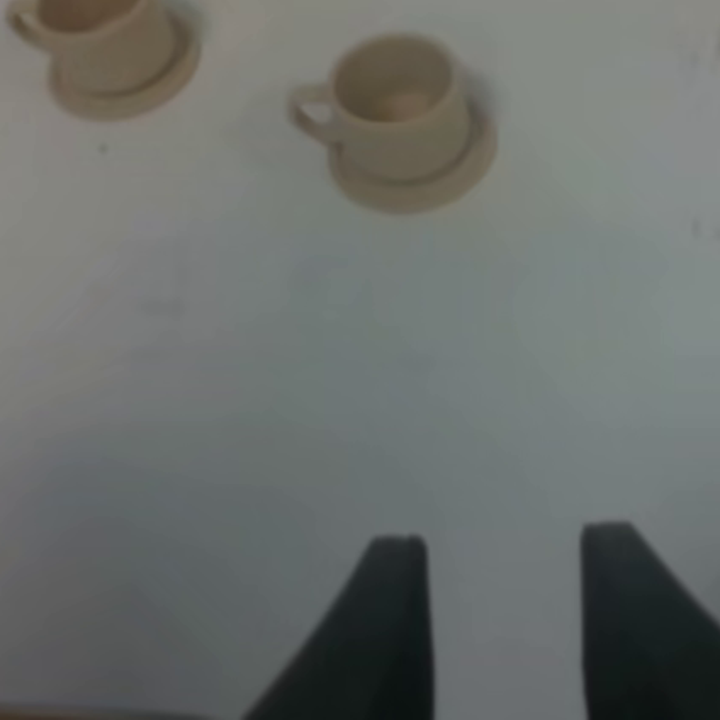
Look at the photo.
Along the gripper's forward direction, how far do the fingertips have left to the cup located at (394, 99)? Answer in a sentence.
In the pointing direction, the distance still to close between the jaws and the cup located at (394, 99) is 29.7 cm.
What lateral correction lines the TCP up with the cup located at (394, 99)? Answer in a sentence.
The left/right displacement of the cup located at (394, 99) relative to the tool tip is 2.6 cm to the left.
